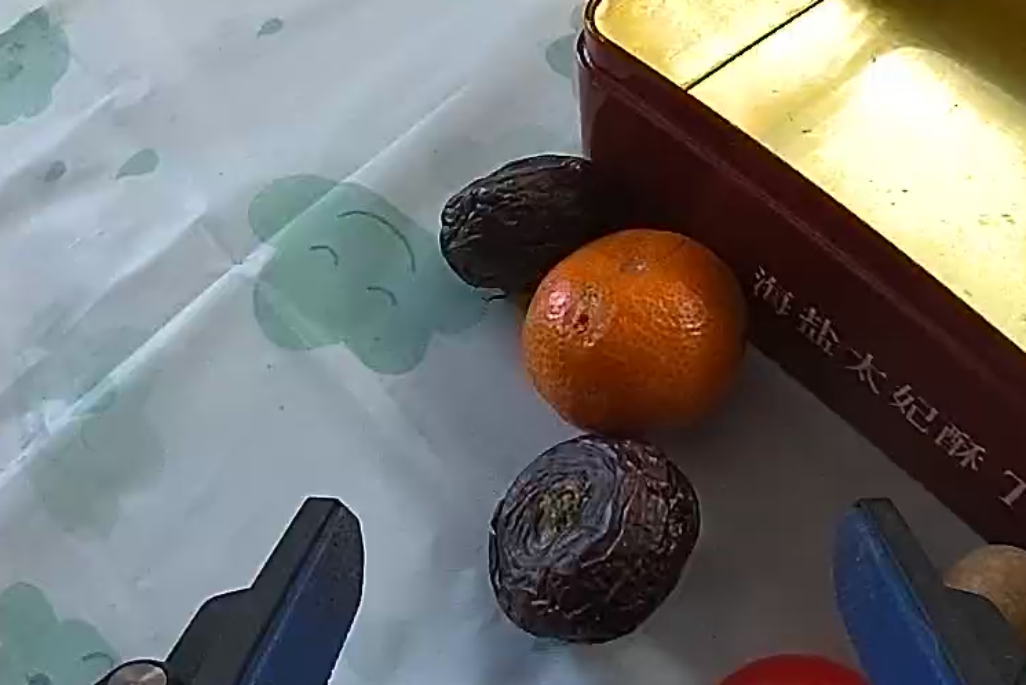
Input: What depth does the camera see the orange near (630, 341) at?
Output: Close to 14.3 centimeters.
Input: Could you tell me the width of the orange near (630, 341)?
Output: Somewhere near 4.0 centimeters.
